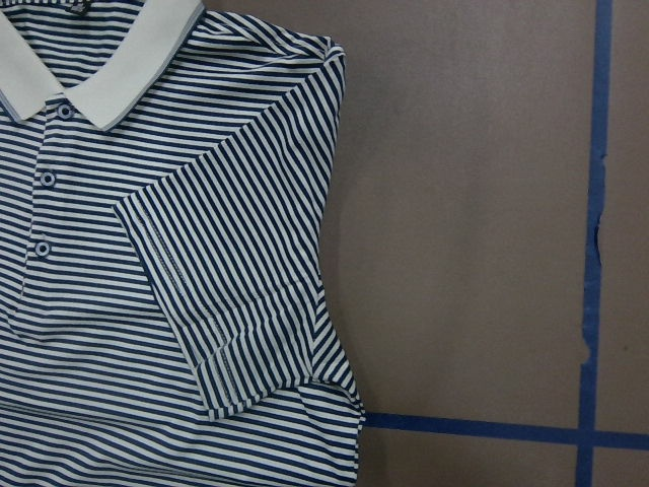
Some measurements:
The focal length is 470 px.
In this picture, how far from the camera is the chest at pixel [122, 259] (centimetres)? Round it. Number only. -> 32
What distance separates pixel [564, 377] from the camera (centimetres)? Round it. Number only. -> 29
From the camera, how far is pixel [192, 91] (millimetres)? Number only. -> 325
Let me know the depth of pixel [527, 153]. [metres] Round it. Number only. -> 0.30
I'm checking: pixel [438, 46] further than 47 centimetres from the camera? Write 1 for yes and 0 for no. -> 0
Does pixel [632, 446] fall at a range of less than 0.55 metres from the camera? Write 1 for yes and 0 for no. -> 1
